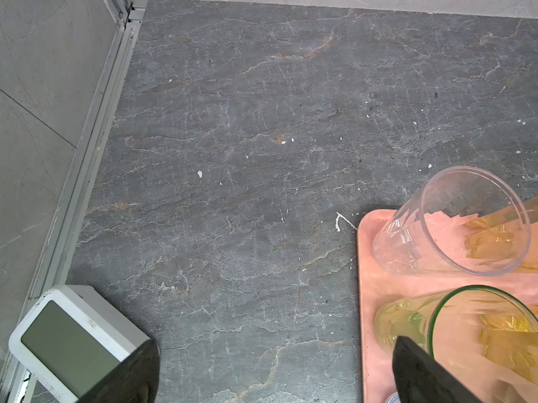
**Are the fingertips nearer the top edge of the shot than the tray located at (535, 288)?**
Nope.

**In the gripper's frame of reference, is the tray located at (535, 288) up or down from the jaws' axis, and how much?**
Move the gripper 13.3cm down.

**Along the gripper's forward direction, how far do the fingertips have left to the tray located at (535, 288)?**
Close to 17.6cm.

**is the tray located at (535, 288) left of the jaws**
nope

